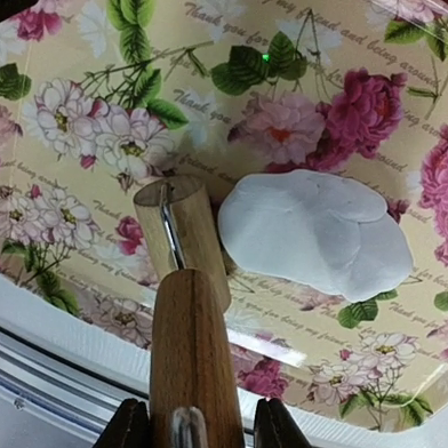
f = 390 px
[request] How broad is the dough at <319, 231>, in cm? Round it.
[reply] 4 centimeters.
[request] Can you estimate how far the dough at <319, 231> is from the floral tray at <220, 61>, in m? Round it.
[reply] 0.08 meters.
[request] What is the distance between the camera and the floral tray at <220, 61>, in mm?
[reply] 145 millimeters.
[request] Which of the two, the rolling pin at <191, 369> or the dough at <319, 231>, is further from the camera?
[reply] The dough.
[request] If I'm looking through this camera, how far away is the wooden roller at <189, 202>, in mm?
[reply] 147 millimeters.
